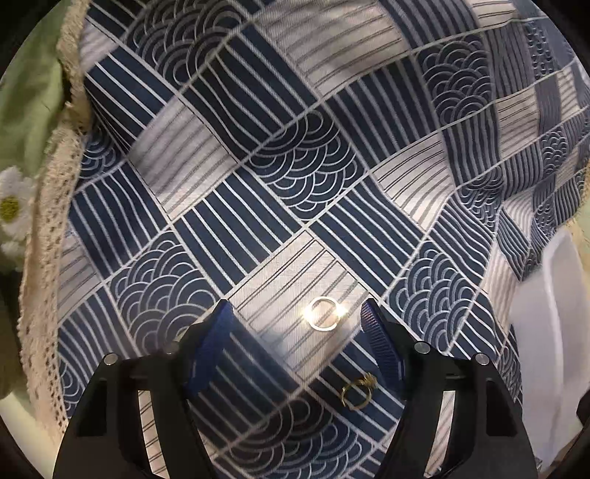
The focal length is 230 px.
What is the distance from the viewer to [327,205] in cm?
17.3

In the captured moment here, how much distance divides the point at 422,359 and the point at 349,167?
0.150 m

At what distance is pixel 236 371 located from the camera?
12.1 centimetres

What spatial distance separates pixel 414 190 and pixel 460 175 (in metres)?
0.061

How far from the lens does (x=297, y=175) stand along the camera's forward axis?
0.173m

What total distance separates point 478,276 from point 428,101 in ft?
0.518

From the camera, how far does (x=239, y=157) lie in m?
0.158

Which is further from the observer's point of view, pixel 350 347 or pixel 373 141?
pixel 373 141

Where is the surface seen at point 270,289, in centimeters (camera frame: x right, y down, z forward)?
(-1.6, 2.9, 14.4)

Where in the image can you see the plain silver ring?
(324, 319)

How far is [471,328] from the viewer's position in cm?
13.9

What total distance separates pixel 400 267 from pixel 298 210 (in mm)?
88

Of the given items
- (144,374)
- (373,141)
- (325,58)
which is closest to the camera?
(144,374)

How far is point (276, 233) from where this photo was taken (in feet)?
0.526

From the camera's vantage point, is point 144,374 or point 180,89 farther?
point 180,89

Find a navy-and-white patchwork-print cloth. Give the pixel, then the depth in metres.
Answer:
(295, 165), 0.171 metres

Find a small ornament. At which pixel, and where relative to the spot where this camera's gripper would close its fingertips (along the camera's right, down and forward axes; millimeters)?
(357, 390), offset (41, 59, -10)

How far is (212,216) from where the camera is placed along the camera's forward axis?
0.162m

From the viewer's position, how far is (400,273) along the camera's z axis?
0.509ft

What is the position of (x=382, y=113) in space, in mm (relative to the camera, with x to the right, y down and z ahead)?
(65, -98, 139)
